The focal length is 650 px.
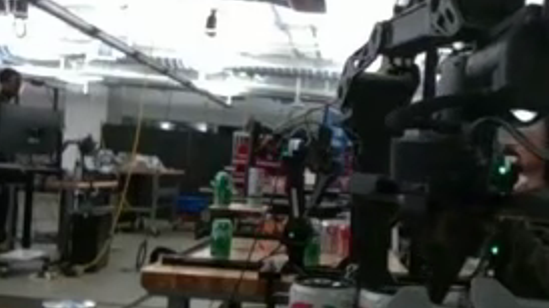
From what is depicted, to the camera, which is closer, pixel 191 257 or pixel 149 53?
pixel 191 257

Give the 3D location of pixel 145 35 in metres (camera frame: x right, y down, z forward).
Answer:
(-1.036, -0.971, 5.666)

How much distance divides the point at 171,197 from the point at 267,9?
1.788 m

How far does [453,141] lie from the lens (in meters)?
0.488

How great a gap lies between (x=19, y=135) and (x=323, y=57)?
8.300 feet

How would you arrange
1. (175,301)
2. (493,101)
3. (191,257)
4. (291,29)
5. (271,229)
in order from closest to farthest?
(493,101) → (175,301) → (191,257) → (271,229) → (291,29)

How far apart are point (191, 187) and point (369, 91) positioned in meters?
5.063

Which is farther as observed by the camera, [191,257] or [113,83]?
[113,83]

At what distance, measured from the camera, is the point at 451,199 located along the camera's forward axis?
503 mm

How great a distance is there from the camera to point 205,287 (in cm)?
183.6

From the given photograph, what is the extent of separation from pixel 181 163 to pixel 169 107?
0.494 m

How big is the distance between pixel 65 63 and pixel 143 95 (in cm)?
67.0

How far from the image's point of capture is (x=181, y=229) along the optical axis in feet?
18.887

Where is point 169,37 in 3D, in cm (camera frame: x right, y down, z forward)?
(-84.1, -95.6, 564.7)

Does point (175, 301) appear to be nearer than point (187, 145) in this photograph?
Yes

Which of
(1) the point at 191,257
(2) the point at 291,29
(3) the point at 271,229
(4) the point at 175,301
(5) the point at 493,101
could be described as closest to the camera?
(5) the point at 493,101

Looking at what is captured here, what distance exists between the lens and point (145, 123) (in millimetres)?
5784

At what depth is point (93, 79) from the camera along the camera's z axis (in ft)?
18.998

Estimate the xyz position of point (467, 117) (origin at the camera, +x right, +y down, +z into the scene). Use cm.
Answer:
(15.6, -3.0, 51.2)

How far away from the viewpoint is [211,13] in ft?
17.913

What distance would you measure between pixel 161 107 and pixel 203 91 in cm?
44.3

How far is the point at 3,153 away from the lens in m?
5.531

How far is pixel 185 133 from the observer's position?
573.7 cm
